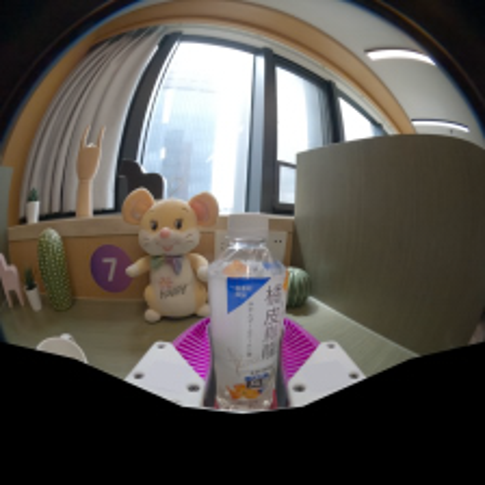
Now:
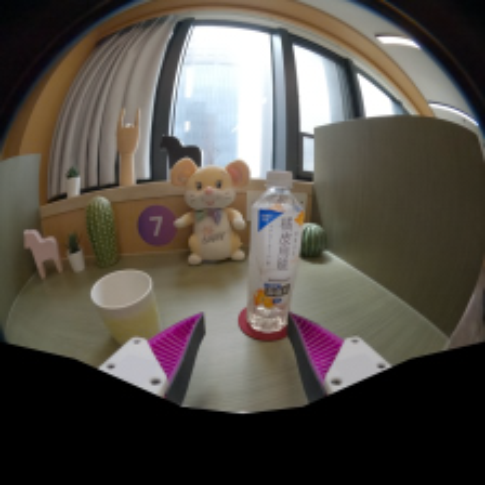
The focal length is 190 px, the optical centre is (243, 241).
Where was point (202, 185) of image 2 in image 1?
[158, 224]
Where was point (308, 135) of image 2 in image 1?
[285, 163]
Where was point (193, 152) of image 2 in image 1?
[154, 181]
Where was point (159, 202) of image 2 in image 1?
[112, 241]
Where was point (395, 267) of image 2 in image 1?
[396, 314]
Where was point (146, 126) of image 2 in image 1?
[113, 149]
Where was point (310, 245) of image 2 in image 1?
[293, 294]
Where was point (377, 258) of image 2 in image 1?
[374, 305]
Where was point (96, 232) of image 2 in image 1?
[47, 272]
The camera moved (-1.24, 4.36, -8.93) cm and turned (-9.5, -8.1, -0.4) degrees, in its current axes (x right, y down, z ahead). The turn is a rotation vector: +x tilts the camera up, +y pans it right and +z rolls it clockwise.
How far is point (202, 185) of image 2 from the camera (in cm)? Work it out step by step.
Match in image 1: (158, 224)
Lens distortion: too large to triangulate
Depth ≈ 41.2 cm
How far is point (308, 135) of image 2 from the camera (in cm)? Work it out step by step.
Match in image 1: (285, 163)
Lens distortion: too large to triangulate
Depth ≈ 106.3 cm
